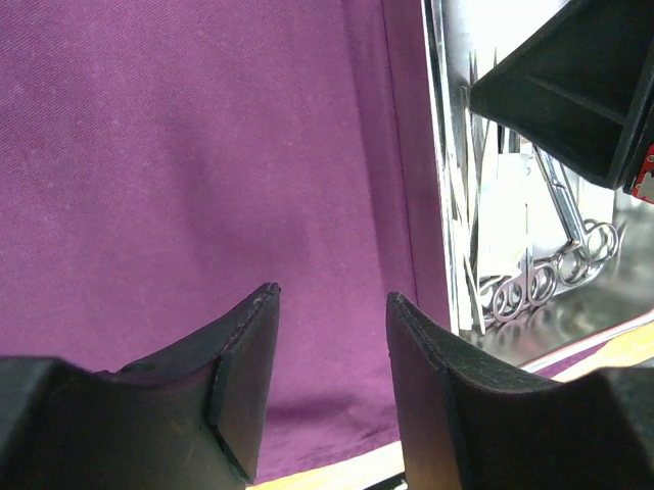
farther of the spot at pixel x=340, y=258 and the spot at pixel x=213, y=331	spot at pixel x=340, y=258
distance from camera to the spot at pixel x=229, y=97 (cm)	16.6
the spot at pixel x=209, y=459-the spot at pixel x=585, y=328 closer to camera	spot at pixel x=209, y=459
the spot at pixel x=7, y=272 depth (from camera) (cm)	15.6
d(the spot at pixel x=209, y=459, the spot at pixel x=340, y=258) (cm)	13.6
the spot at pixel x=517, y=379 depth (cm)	7.0
